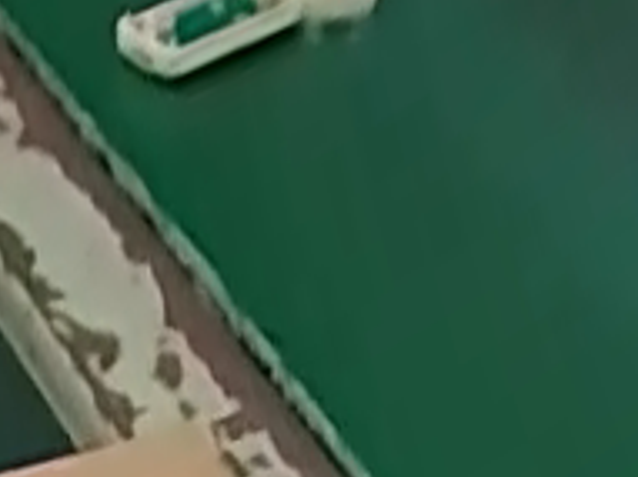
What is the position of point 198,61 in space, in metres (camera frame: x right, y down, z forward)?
(-0.034, -0.050, 0.525)

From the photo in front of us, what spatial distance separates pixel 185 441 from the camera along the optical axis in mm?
389

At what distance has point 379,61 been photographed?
1.923 ft

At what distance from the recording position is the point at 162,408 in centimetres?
39.6

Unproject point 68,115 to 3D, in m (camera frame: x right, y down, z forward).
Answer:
(-0.067, -0.033, 0.493)

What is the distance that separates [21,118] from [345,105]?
13.8cm

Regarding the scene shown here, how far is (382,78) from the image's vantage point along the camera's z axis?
1.945ft

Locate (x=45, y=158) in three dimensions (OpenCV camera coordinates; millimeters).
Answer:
(-69, -20, 464)

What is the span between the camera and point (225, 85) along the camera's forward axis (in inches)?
21.39

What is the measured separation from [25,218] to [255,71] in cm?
12.8

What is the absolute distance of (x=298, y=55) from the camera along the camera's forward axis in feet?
1.836

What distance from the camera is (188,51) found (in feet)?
1.700

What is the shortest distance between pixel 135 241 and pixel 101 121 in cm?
7.3

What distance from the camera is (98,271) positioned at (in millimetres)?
425

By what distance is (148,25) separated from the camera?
50.9 cm
